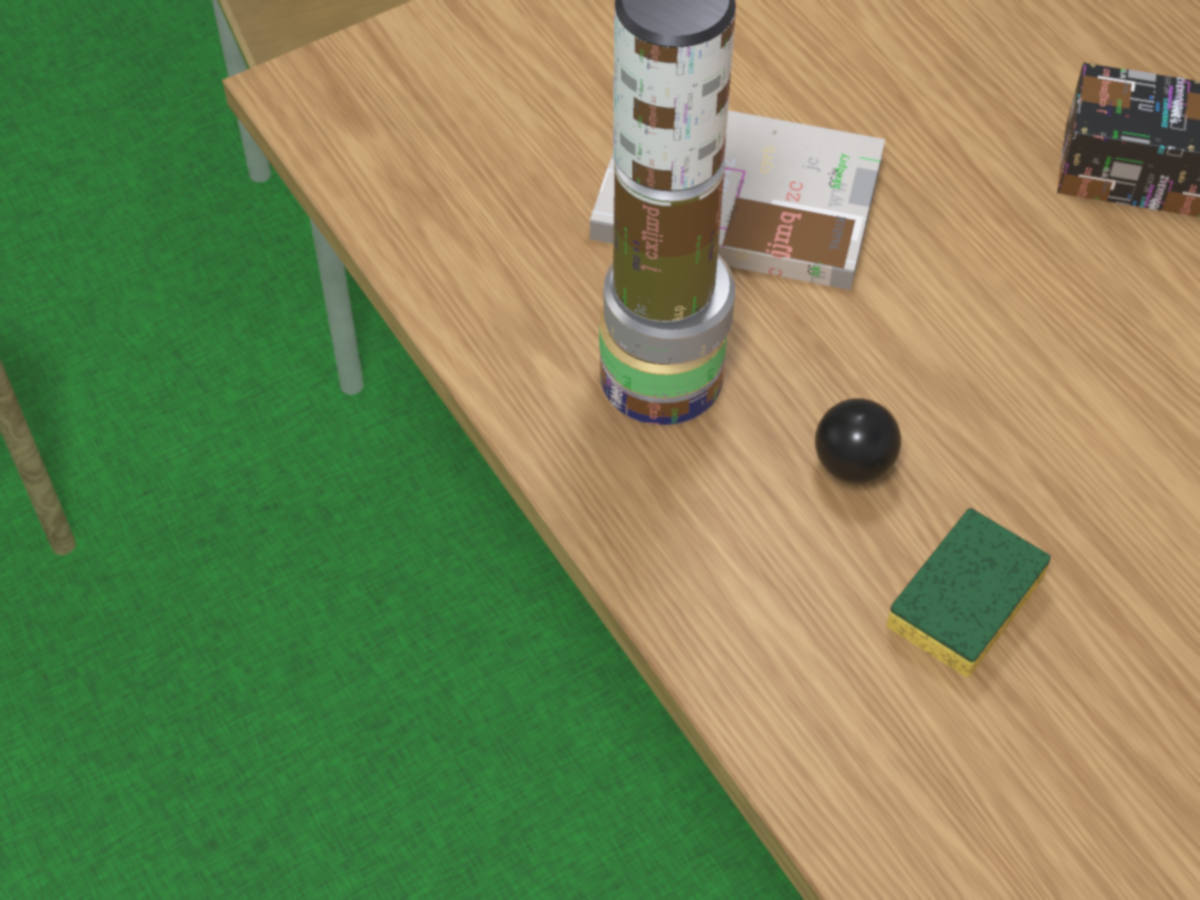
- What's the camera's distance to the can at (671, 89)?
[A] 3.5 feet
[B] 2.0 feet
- A
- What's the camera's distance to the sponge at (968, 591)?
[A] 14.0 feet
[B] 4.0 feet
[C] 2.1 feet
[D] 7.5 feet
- B
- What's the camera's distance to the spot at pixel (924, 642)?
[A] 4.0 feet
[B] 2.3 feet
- A
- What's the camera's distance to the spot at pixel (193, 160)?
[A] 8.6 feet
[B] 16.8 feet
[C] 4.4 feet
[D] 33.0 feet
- A
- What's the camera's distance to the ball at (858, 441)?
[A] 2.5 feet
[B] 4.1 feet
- B
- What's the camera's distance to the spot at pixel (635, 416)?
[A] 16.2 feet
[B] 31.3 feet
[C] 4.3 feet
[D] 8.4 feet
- C
